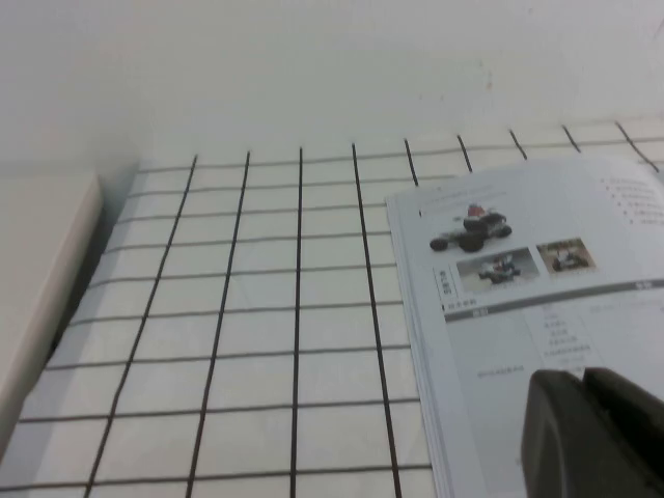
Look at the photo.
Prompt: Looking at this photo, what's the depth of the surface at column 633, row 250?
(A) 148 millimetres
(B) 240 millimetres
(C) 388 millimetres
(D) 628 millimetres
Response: (C) 388 millimetres

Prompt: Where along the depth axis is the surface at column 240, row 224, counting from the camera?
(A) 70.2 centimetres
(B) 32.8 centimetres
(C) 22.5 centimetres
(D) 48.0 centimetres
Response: (D) 48.0 centimetres

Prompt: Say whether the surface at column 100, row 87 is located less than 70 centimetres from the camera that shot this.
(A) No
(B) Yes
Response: (B) Yes

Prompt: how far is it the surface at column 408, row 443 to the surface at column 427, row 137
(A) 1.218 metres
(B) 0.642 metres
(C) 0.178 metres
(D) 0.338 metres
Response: (D) 0.338 metres

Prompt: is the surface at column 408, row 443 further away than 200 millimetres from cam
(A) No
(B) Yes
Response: (B) Yes

